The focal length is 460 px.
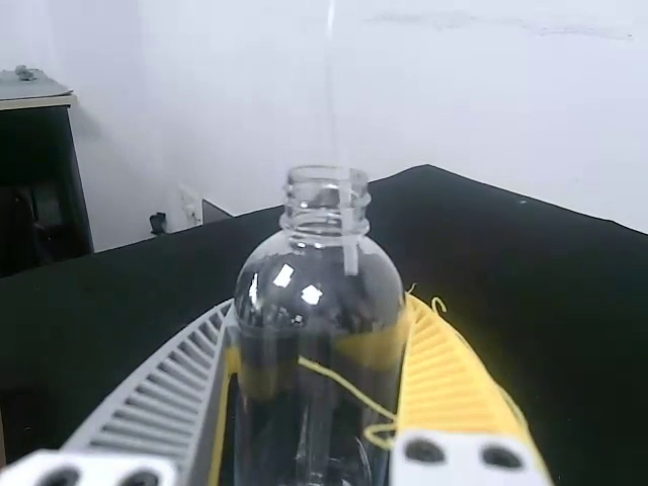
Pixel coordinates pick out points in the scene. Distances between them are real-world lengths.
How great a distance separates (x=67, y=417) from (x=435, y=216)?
0.498 metres

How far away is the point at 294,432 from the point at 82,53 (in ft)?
5.468

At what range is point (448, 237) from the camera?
579 mm

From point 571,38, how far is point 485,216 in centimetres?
25.9

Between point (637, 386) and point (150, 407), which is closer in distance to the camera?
point (150, 407)

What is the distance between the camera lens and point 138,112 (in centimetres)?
156.2

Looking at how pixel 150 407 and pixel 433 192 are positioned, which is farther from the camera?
pixel 433 192

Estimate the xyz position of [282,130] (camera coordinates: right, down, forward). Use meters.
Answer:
(-0.068, -0.247, 1.069)

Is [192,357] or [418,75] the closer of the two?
[192,357]

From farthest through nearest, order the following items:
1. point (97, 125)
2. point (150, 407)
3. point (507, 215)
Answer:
point (97, 125), point (507, 215), point (150, 407)

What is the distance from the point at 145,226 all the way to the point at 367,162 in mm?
1097

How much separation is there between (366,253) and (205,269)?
15.32 inches

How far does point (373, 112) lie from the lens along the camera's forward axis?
2.867 feet

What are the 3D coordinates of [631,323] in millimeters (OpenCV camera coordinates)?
(285, 78, 412)

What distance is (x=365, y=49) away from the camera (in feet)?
2.762

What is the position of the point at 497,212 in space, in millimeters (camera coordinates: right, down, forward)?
(267, -35, 664)

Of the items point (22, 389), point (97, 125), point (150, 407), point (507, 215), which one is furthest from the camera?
point (97, 125)

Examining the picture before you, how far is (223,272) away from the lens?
47.9cm

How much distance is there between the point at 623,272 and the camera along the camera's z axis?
1.648 ft

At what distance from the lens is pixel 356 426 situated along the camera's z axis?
112mm

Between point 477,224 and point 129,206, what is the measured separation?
4.544 feet

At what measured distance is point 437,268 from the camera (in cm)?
49.9

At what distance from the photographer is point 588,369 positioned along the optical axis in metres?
0.355
